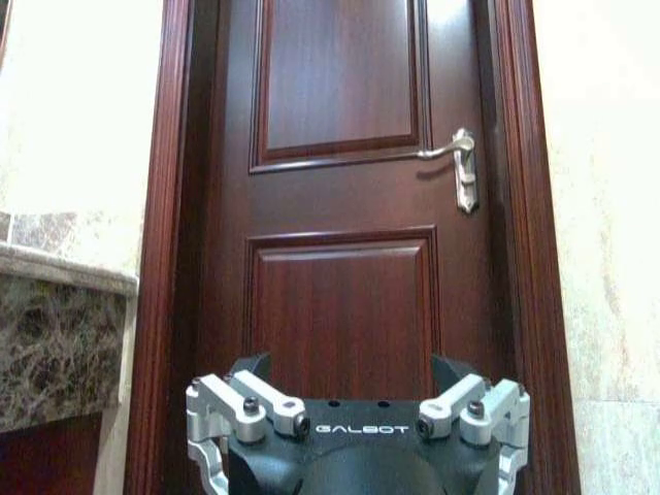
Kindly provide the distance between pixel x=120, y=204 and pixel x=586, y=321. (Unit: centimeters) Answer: My estimate is 97.1 centimeters.
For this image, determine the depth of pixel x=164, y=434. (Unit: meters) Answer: That's 0.691 meters.
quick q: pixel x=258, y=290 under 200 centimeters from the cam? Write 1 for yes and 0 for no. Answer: 1
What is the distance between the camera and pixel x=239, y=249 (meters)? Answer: It's roughly 0.818 meters from the lens.
